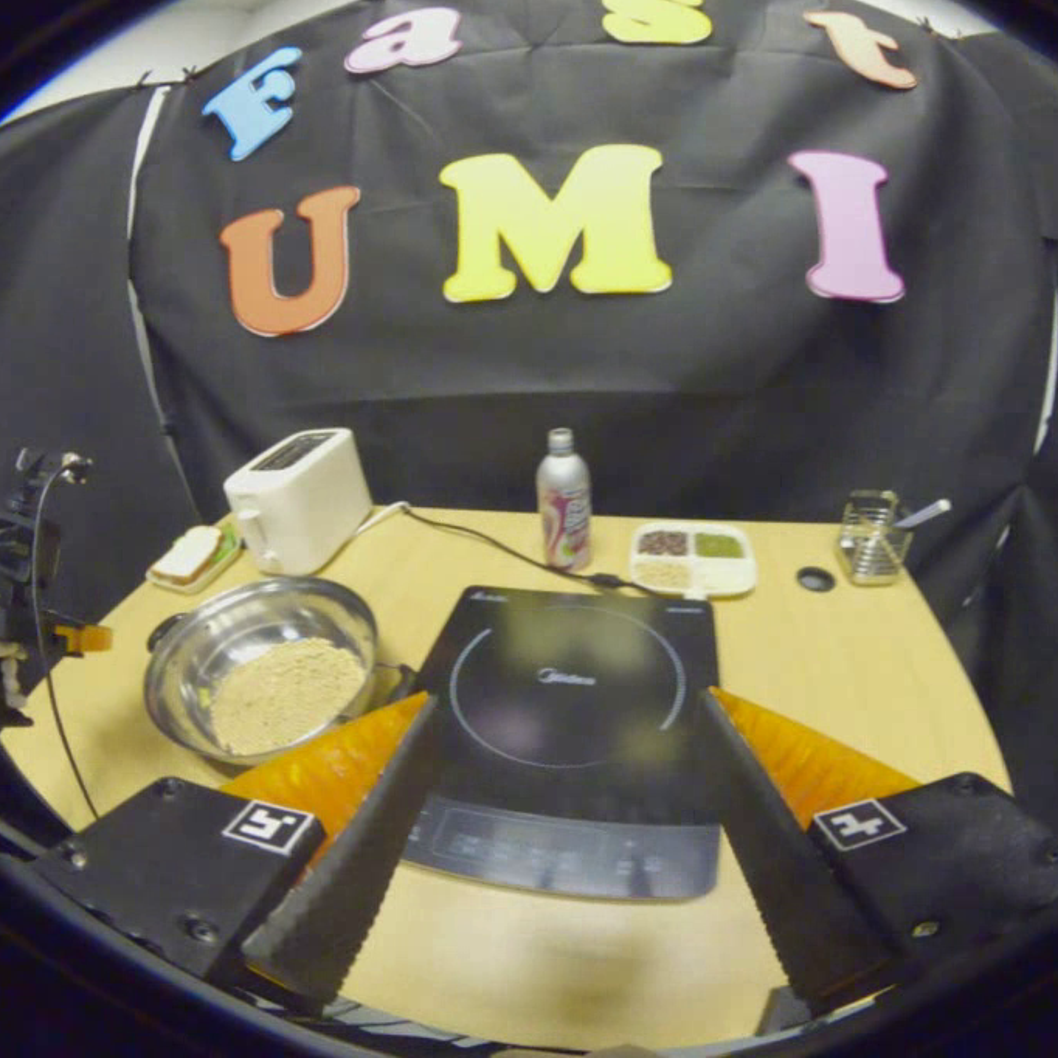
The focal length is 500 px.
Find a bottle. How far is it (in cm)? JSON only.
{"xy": [562, 500], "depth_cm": 58.0}
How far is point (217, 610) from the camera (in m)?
0.438
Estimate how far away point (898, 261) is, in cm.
52.4
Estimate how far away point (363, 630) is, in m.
0.423
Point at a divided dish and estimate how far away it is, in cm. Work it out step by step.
Position in the image: (694, 557)
Edges: (629, 560), (756, 560)
Size in pixels = 756 - 629 = 127 px
True size ≈ 16.4 cm
Distance = focal length * true size / size in pixels = 500 * 16.4 / 127 = 64.6 cm
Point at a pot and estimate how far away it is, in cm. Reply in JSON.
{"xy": [247, 622], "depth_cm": 45.4}
